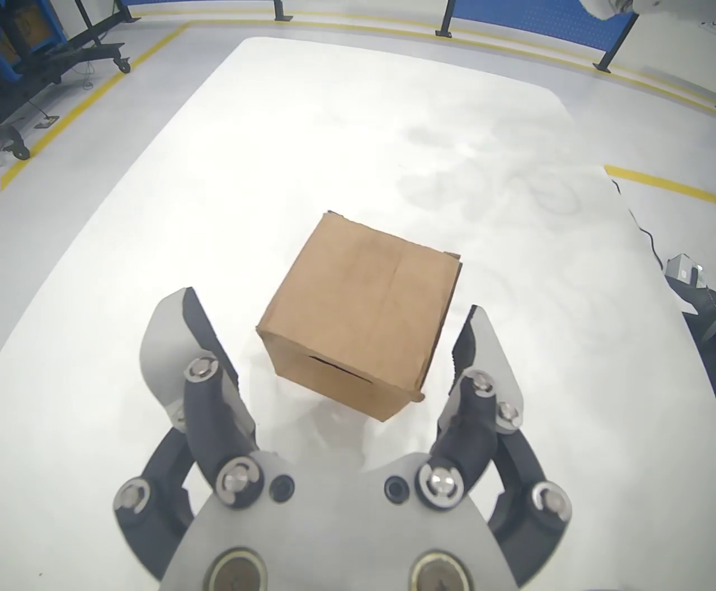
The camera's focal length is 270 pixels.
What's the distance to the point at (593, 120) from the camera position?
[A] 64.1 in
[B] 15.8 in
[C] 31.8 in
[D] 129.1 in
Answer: A
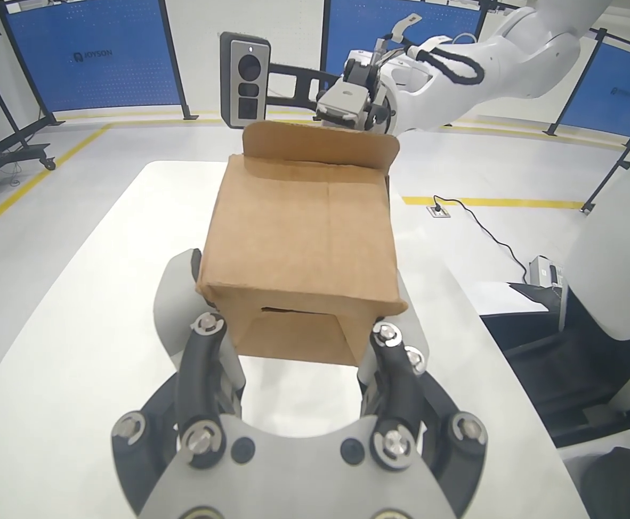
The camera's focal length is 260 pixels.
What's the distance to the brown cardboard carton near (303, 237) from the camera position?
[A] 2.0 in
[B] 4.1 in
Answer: B
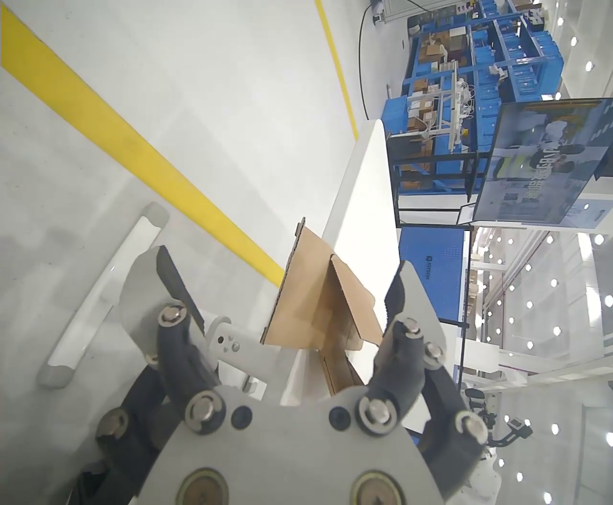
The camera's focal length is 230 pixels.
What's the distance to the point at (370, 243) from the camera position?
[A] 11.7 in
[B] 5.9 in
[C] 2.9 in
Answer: A
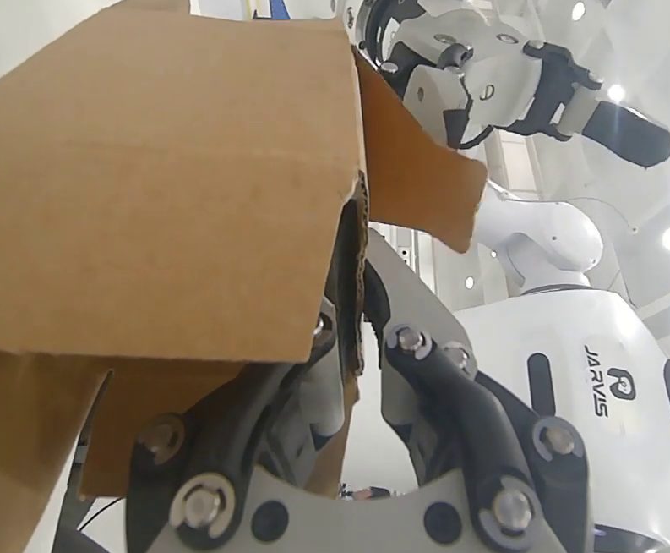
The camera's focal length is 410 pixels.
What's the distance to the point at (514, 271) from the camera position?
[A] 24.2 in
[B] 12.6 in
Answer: A
